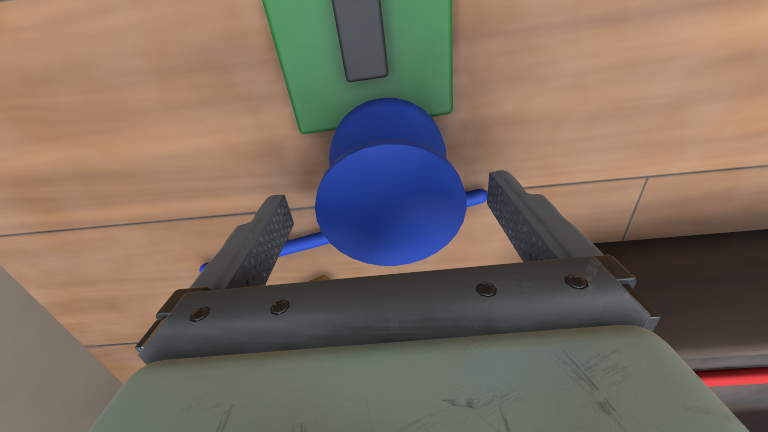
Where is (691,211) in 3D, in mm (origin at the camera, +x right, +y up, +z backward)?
(217, 3, -206)

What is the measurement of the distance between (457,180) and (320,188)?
0.188ft

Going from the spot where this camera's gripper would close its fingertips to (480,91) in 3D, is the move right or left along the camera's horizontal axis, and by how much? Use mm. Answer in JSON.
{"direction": "right", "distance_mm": 53}

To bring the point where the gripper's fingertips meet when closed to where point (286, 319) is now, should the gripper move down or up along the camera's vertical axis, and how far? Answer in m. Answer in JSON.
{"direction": "down", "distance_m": 0.034}

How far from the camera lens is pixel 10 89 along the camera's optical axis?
16.3 centimetres

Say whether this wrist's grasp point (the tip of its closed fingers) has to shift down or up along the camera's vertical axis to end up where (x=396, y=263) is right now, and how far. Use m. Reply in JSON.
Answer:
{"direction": "down", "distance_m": 0.034}

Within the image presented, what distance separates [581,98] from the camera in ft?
0.546

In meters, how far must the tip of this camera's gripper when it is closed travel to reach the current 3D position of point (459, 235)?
0.079

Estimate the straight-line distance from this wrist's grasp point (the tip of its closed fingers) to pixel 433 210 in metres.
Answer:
0.039

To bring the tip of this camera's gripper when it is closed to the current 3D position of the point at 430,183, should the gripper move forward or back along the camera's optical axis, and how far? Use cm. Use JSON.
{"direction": "back", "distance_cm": 4.1}

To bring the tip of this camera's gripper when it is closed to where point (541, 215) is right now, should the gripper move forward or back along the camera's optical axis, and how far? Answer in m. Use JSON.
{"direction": "back", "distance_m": 0.049}

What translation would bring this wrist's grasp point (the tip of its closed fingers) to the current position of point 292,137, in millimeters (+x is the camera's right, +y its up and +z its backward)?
(-57, 38, -14)

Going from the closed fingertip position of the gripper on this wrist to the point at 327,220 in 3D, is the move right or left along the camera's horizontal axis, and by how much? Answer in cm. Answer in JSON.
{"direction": "left", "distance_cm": 2.7}

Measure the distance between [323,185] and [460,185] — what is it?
2.26 inches

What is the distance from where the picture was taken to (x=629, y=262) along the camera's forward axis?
197 millimetres

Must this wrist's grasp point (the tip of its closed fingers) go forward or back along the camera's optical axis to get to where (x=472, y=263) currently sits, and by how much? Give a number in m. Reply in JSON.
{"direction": "forward", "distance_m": 0.067}

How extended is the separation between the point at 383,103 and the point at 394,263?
83 millimetres

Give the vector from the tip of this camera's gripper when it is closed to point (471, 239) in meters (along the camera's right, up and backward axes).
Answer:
(0.064, -0.027, -0.054)

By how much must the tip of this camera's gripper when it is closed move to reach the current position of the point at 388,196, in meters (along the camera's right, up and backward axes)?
(0.000, -0.001, 0.038)

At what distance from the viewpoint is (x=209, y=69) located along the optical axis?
0.518ft
